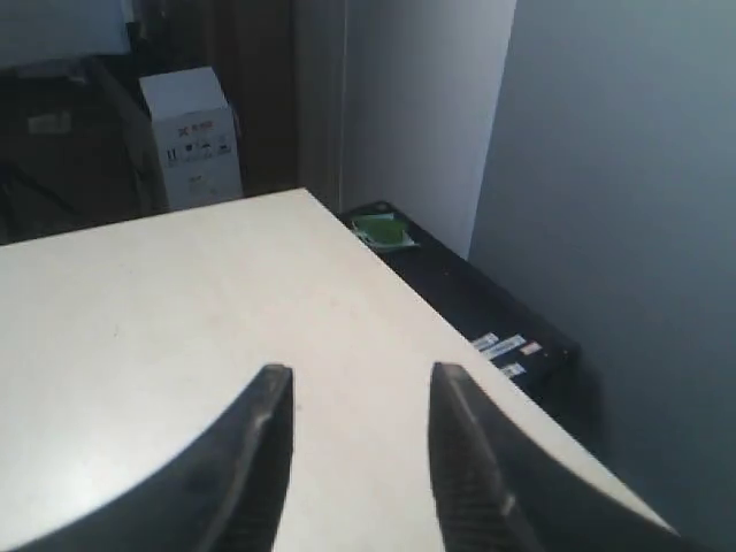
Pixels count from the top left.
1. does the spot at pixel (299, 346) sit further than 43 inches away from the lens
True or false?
False
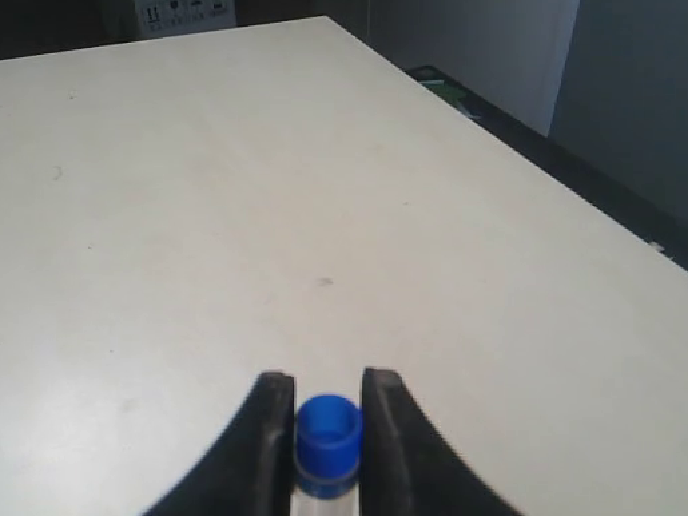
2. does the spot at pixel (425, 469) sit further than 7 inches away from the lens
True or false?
False
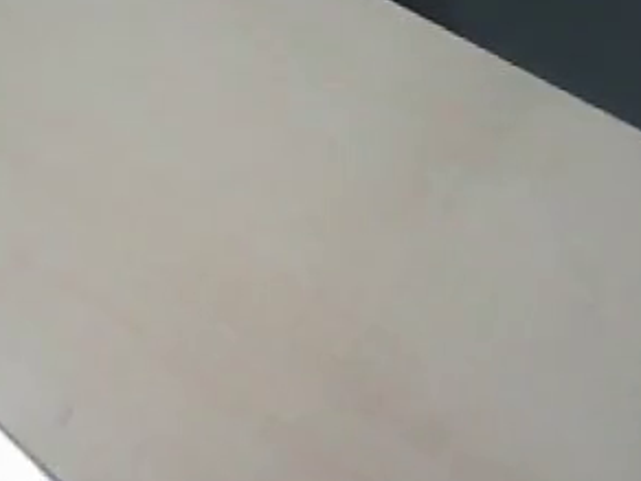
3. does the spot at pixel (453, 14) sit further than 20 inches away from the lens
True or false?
True
